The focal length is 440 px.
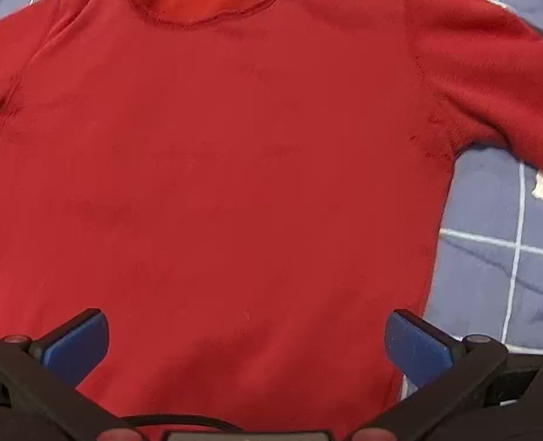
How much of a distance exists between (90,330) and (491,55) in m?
0.31

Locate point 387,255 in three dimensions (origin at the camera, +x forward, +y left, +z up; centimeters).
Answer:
(27.3, -7.4, -2.3)

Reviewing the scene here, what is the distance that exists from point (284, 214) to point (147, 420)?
0.17 metres

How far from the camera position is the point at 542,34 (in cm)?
28.5

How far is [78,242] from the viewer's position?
0.31 m

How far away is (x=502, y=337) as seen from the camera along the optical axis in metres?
0.26

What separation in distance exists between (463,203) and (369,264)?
79mm

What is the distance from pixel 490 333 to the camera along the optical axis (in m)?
0.26

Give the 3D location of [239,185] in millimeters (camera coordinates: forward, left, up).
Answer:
(298, 22, 24)

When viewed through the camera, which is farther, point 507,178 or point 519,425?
point 507,178

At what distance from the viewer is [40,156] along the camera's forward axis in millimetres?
332

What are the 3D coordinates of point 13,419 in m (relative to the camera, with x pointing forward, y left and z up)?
(0.057, 0.042, -0.033)

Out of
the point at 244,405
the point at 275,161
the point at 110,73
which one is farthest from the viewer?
the point at 110,73

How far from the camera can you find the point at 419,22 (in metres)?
0.29

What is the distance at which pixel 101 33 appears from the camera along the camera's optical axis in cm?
34.5

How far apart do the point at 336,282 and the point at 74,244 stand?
198 mm

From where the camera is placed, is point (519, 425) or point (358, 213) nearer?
point (519, 425)

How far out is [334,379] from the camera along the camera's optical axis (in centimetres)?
26.3

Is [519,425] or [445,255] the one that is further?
[445,255]

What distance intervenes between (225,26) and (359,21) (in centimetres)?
10.8

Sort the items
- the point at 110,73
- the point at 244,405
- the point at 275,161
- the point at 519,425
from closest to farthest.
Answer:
the point at 519,425 → the point at 244,405 → the point at 275,161 → the point at 110,73

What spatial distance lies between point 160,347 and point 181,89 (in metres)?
0.19

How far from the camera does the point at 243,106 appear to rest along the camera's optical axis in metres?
0.31
